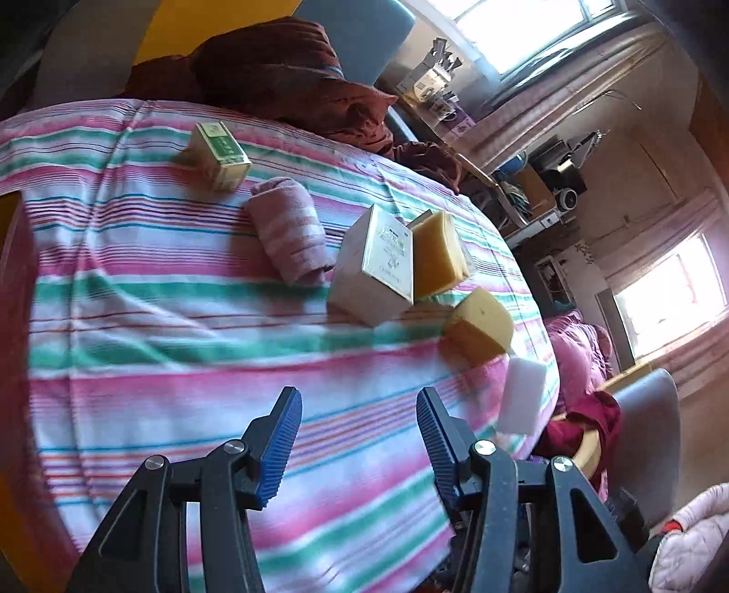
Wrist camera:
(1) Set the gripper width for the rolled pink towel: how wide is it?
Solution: 0.046 m.
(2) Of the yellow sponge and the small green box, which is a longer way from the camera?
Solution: The yellow sponge.
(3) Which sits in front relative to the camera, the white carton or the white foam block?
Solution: The white carton.
